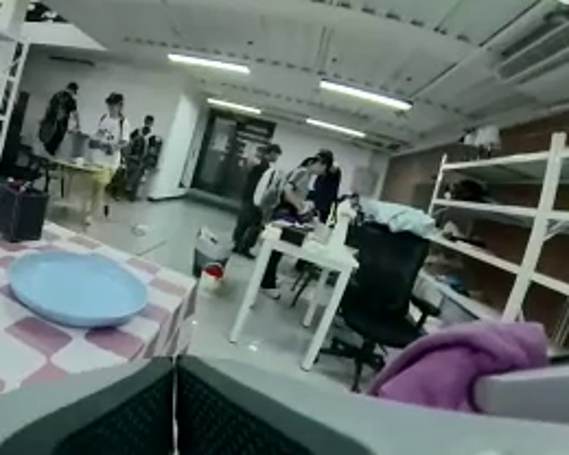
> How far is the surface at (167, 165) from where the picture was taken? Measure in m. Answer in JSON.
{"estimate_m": 4.87}
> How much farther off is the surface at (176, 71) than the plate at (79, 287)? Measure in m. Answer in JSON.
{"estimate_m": 4.19}
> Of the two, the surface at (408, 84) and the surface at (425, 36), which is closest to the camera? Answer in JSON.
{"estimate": "surface at (425, 36)"}
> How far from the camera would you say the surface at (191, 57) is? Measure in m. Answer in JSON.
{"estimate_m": 3.97}
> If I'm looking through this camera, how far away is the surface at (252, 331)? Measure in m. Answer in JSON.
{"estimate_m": 2.39}
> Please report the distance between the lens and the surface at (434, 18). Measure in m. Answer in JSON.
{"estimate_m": 2.76}
